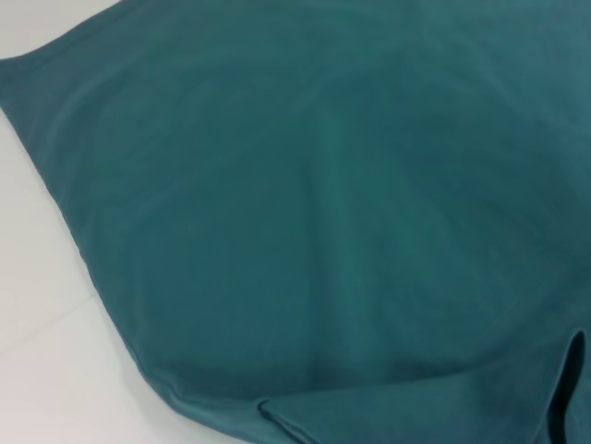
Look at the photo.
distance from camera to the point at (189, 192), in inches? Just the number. 13.6
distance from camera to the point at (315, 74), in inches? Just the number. 15.3
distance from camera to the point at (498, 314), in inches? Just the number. 10.1
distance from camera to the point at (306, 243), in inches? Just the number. 11.9
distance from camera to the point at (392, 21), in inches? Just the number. 15.9
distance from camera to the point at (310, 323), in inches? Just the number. 10.7
